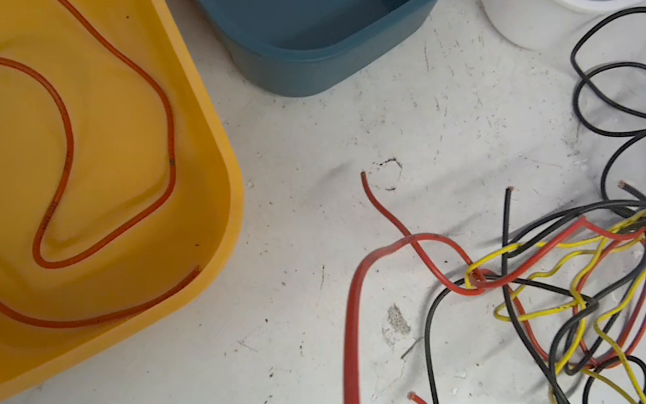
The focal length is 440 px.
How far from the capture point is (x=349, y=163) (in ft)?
0.920

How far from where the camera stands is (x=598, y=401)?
0.839 ft

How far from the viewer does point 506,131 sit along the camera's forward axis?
0.966 feet

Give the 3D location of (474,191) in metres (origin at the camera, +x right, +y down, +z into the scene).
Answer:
(0.099, -0.006, 0.282)

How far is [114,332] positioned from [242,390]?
84 millimetres

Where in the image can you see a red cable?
(352, 325)

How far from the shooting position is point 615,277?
0.904 feet

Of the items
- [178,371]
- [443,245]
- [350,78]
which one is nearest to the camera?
[178,371]

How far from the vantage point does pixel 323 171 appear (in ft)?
0.913

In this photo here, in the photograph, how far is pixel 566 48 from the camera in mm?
314

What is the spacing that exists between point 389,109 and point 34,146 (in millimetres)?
205

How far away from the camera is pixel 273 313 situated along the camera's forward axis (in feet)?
0.841

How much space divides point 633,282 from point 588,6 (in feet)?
0.532

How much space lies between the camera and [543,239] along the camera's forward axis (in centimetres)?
27.7

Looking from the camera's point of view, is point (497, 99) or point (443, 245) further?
point (497, 99)

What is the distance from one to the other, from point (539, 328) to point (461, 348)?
0.176 feet

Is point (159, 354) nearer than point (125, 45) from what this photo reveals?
Yes

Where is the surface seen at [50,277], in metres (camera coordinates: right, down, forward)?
(-0.141, 0.038, 0.250)
